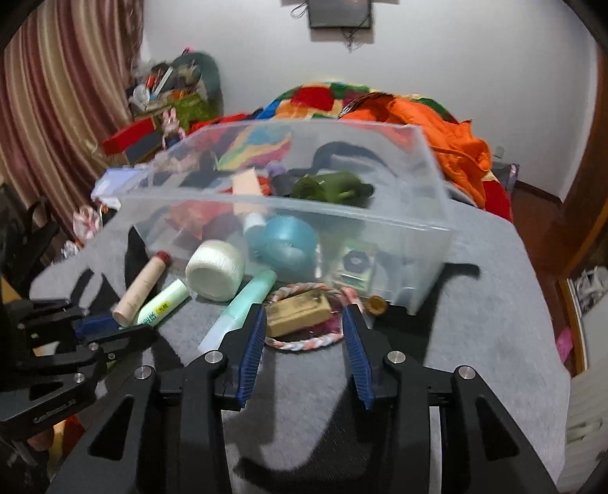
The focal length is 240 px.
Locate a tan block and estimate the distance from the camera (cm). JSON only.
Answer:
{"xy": [297, 311], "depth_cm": 13.4}

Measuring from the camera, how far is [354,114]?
488 mm

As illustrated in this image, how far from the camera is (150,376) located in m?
0.062

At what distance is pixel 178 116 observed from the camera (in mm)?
1322

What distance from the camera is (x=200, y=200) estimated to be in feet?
0.437

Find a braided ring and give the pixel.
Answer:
(307, 342)

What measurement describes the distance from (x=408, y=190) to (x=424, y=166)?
0.072 meters

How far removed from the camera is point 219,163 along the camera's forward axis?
30.1 cm

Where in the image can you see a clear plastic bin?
(436, 227)

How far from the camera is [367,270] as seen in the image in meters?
0.135

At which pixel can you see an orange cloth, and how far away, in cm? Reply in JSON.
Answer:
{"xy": [455, 141], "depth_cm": 42.7}

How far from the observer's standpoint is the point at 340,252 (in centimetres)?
13.1

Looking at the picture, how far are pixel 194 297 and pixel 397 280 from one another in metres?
0.143

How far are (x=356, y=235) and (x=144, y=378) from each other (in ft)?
0.366

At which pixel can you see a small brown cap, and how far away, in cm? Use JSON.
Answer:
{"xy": [375, 305], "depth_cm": 14.7}

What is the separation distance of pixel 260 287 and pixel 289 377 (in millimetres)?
60

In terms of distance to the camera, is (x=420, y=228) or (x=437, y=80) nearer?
(x=420, y=228)

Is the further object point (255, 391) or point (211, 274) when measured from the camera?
point (211, 274)

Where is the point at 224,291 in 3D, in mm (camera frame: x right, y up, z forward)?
(-53, -30, 154)

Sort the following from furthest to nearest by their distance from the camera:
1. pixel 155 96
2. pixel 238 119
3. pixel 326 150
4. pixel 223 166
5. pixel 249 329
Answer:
pixel 155 96 → pixel 238 119 → pixel 223 166 → pixel 326 150 → pixel 249 329

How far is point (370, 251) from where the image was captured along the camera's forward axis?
12.4 cm

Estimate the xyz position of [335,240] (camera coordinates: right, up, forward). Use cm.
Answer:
(1.7, 0.3, 12.5)

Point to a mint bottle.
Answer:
[244,301]
